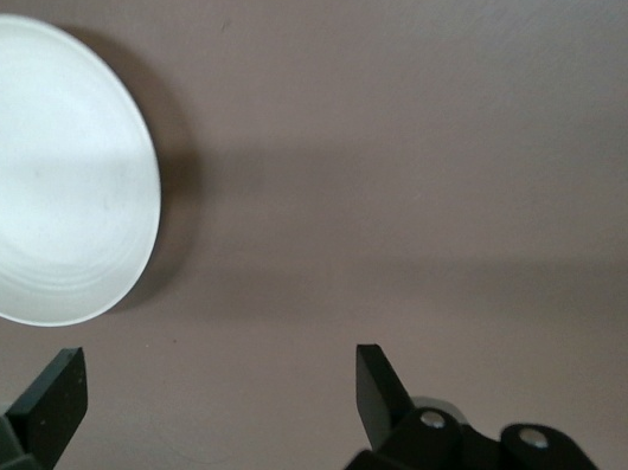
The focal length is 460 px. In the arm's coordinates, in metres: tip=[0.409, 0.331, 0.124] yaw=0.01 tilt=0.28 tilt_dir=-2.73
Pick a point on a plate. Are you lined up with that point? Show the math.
Plate: at (24, 171)
Spot straight below the gripper: (283, 242)
Gap right in the picture ≈ -0.177 m
Gap up in the picture ≈ 0.039 m
Picture right, in the arm's axes = (cos(yaw), sin(yaw)) = (cos(0.01), sin(0.01)) = (1.000, 0.010)
Picture up, in the arm's axes = (-sin(yaw), cos(yaw)) = (-0.010, 1.000)
Move = gap right × picture right + gap up × picture up = -0.177 × (1.000, 0.010) + 0.039 × (-0.010, 1.000) = (-0.177, 0.037) m
Target = tip + move = (0.409, 0.331) + (-0.177, 0.037) = (0.232, 0.368) m
Length of the move = √((-0.177)² + 0.037²) = 0.181 m
Lined up (within 0.02 m)? 0.181 ≥ 0.02, so no
